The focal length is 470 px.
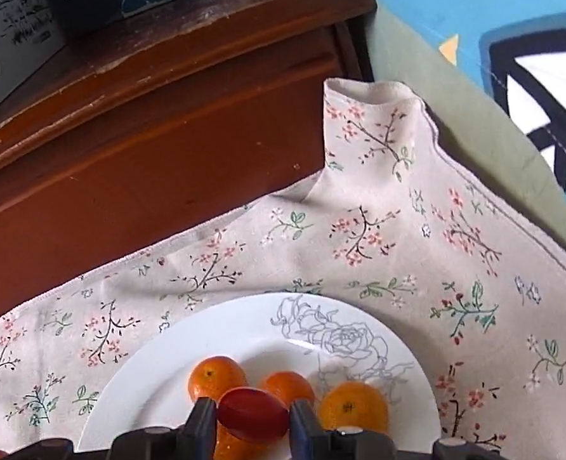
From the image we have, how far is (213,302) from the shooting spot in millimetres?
317

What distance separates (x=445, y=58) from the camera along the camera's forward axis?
8.64 inches

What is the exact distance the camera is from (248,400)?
13.8 centimetres

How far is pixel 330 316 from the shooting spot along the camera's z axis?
27.5cm

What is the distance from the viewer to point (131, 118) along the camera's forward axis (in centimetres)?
31.7

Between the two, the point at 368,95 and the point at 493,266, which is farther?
the point at 368,95

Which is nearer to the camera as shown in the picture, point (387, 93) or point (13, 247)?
point (387, 93)

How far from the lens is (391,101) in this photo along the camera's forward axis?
0.292 m

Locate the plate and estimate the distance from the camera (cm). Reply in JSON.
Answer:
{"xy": [129, 405], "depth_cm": 26.6}

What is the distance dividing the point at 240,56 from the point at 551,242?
0.755 ft

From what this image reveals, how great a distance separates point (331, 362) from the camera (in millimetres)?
257

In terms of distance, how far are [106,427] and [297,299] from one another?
0.469 feet

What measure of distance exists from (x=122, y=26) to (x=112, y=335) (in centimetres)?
30.9

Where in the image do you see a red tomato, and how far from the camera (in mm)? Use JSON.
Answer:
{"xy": [252, 412], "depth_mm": 135}

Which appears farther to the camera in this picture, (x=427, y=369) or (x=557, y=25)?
(x=427, y=369)

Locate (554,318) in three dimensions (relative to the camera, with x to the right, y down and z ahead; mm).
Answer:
(122, 35, 183)

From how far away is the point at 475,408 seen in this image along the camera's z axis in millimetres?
217

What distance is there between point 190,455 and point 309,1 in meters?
0.281

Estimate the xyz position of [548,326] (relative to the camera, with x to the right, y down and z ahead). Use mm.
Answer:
(124, 40, 192)
